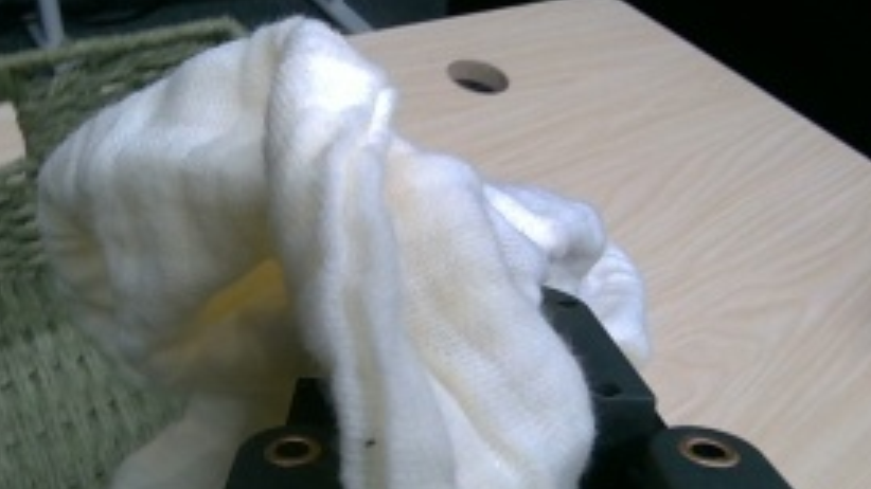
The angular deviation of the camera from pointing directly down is 48 deg.
